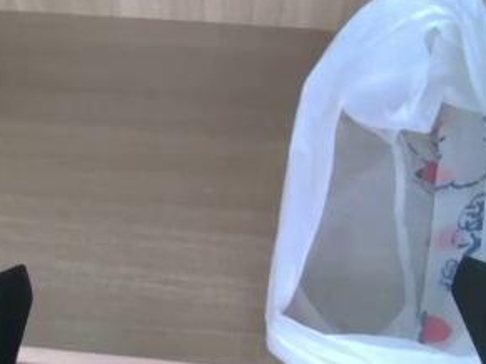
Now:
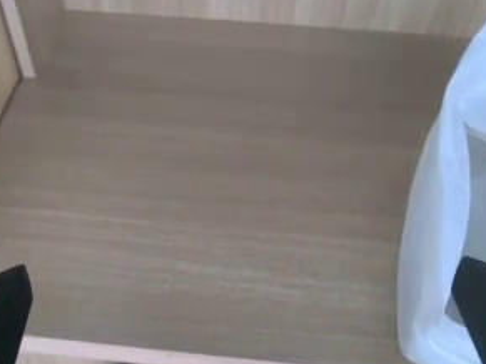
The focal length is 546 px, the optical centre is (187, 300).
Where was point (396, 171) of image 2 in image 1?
hidden
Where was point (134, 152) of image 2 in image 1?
[28, 151]
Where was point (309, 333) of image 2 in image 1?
[179, 328]
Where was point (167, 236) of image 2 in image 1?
[50, 234]
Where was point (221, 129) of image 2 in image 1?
[118, 127]
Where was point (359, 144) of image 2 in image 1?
[255, 141]
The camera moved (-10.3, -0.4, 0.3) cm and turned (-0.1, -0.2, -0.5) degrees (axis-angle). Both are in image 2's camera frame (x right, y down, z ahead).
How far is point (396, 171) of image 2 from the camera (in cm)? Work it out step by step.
Same point in image 1: hidden, so can't triangulate
Estimated depth ≈ 53.5 cm
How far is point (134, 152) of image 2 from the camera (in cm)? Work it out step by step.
Same point in image 1: (28, 151)
Lens distortion: small
With the camera's turn undone = (28, 151) rotated by (0.1, 0.2, 0.5) degrees = (31, 149)
Parallax in x = 31 − 134 = -103 px
Pixels from centre = 31 − 187 = -156 px
Depth = (focal length × move right − pixels from centre × move ahead) / parallax = (546 × (-10.3) − (-156) × 0.3) / (-103) = (-5623.8 − (-46.8)) / (-103) = -5577 / (-103) = 54.1 cm
